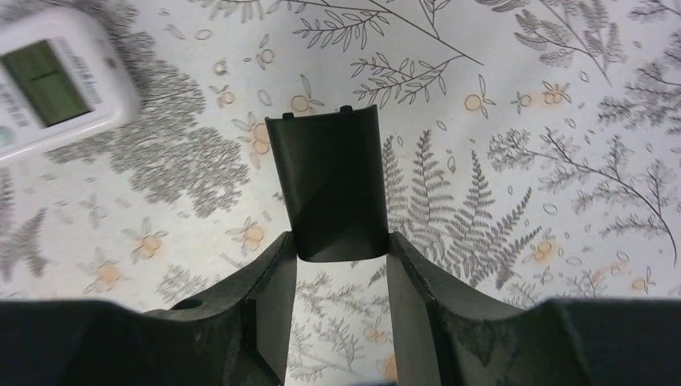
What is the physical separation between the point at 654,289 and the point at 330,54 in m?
0.26

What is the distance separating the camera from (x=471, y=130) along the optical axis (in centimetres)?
18.4

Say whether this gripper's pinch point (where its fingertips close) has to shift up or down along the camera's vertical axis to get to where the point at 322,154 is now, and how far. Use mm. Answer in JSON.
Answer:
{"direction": "up", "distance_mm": 33}

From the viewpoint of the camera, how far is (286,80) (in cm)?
17.0

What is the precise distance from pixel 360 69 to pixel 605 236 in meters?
0.18

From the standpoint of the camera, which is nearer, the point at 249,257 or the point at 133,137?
the point at 133,137

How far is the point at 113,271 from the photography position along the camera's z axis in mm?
209

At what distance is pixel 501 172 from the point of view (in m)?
0.19

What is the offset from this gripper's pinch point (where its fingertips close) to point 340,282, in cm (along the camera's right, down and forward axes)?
(-0.2, 3.6, 7.0)

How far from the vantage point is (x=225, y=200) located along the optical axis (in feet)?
0.63

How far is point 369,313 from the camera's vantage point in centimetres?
23.0

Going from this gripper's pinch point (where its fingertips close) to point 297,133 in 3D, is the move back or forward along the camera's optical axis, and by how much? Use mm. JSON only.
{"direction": "back", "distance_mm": 29}

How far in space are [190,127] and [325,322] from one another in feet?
0.48

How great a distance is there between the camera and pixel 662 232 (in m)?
0.21

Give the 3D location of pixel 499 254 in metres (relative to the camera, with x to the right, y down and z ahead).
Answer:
(0.098, 0.036, 0.216)

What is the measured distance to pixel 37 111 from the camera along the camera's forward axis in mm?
150

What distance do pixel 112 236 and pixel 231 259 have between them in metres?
0.07

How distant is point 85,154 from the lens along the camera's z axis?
0.18 metres

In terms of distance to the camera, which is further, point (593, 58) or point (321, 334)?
point (321, 334)

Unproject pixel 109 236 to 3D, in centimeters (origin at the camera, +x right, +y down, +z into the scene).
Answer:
(-13.6, 2.3, 19.9)

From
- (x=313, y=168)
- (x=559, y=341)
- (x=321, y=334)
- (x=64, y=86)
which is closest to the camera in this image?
(x=559, y=341)

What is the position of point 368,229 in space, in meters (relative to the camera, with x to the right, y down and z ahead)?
(0.010, 0.013, 0.137)

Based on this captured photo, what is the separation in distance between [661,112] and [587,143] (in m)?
0.04

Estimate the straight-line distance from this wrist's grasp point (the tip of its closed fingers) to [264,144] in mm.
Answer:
69

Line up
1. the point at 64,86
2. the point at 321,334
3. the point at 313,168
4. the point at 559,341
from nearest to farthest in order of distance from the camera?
1. the point at 559,341
2. the point at 313,168
3. the point at 64,86
4. the point at 321,334

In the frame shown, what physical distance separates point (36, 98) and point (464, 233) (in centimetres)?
22.3
